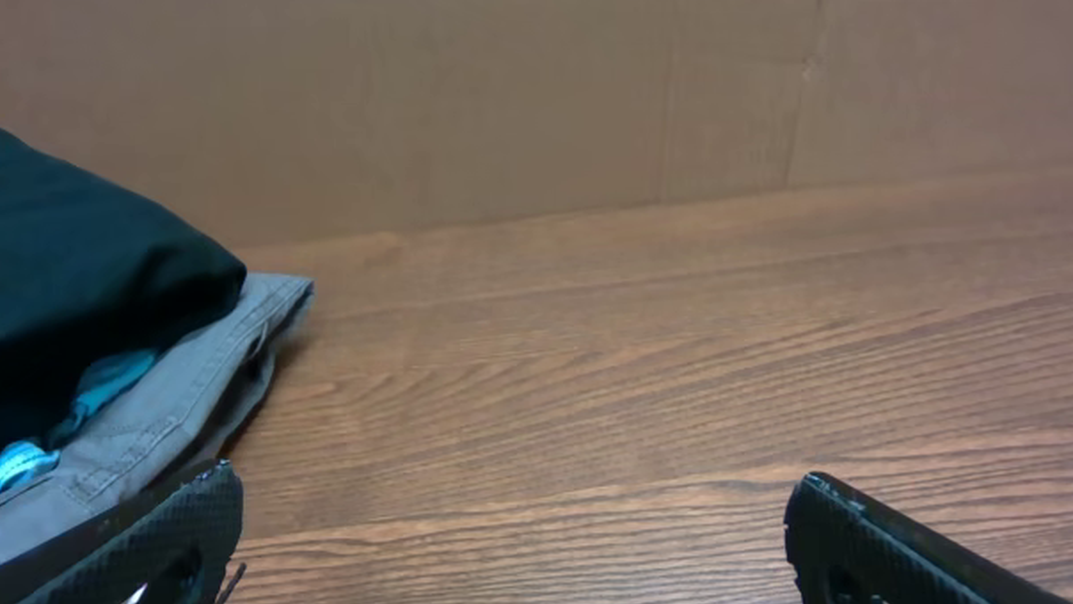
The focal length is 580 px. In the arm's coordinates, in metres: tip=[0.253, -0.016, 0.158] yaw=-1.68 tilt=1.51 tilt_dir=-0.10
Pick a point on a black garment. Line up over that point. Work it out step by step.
Black garment: at (55, 306)
Spot straight below the gripper: below the picture
Error right in the picture ≈ -0.204 m
Error up in the picture ≈ 0.146 m
Picture right, in the arm's axes = (cos(yaw), sin(yaw)) = (cos(-1.68), sin(-1.68)) = (-0.109, -0.994)
Picture up, in the arm's axes = (-sin(yaw), cos(yaw)) = (0.994, -0.109)
Move = error right * picture right + error up * picture up = -0.204 * (-0.109, -0.994) + 0.146 * (0.994, -0.109) = (0.167, 0.187) m
Target = tip + move = (0.253, -0.016) + (0.167, 0.187) = (0.420, 0.171) m
Distance to move = sqrt(0.167^2 + 0.187^2) = 0.251 m
Lined up before moving (within 0.02 m)? 0.251 >= 0.02, so no
